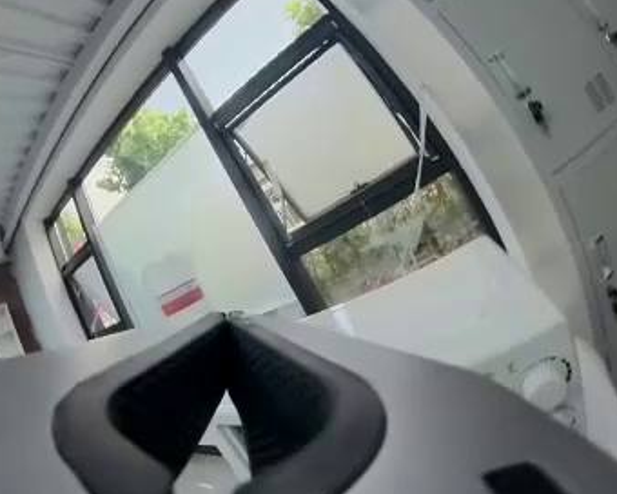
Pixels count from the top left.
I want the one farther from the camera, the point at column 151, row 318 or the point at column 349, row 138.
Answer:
the point at column 151, row 318
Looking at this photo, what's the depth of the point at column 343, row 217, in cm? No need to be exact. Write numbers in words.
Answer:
one hundred thirty-eight centimetres
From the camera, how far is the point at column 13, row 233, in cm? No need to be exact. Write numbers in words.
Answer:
two hundred twenty centimetres
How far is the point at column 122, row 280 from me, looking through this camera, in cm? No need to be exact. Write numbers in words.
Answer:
two hundred twelve centimetres
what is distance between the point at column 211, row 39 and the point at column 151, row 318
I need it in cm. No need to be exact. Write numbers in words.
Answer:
two hundred twenty-six centimetres
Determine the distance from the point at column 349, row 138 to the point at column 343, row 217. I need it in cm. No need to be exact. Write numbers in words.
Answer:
forty-five centimetres
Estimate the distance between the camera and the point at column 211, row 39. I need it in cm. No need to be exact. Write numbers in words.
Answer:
one hundred thirty-seven centimetres
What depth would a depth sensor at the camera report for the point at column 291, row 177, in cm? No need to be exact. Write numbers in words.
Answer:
one hundred sixty-two centimetres
